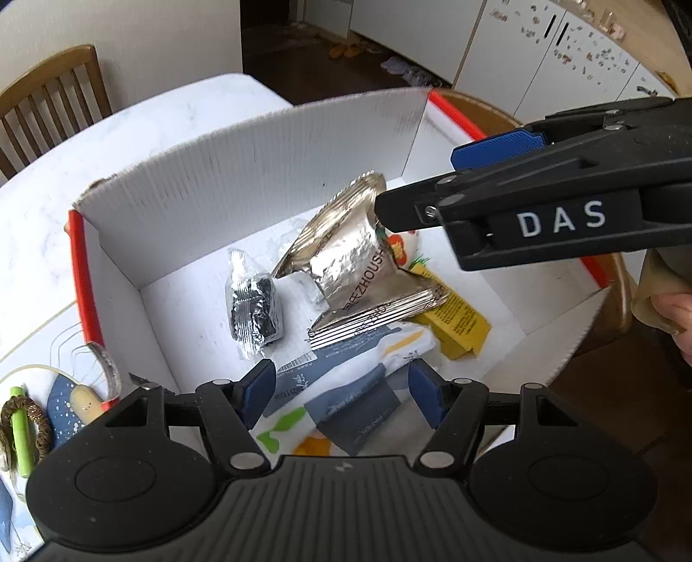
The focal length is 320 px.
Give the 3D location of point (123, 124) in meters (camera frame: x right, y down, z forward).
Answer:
(-0.302, -0.226, 0.327)

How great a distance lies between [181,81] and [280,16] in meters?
2.032

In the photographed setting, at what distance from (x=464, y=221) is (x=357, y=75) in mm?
2251

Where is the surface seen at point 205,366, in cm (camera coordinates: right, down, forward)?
(-10.0, 5.6, 21.5)

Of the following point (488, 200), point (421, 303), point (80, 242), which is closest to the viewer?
point (488, 200)

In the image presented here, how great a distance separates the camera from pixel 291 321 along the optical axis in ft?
0.783

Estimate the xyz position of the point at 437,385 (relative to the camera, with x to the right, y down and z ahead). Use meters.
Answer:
(0.032, 0.033, 0.104)

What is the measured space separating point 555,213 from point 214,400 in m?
0.100

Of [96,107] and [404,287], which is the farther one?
[96,107]

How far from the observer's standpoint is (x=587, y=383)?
1014 millimetres

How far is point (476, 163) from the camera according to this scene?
0.539ft

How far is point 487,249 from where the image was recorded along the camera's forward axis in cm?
7.5

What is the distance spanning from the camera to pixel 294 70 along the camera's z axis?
5.837ft

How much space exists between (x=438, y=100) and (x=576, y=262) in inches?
6.51

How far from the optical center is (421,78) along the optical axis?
1.752 m

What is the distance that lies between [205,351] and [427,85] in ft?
6.983

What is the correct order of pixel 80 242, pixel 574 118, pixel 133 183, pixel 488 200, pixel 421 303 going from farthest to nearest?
pixel 421 303
pixel 133 183
pixel 80 242
pixel 574 118
pixel 488 200

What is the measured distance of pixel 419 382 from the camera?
119mm

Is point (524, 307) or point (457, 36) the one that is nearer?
point (524, 307)

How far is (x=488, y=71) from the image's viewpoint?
133.3 cm

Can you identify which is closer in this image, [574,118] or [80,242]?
[574,118]

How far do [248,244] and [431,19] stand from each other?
1990 millimetres

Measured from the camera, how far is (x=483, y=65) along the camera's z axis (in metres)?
1.331
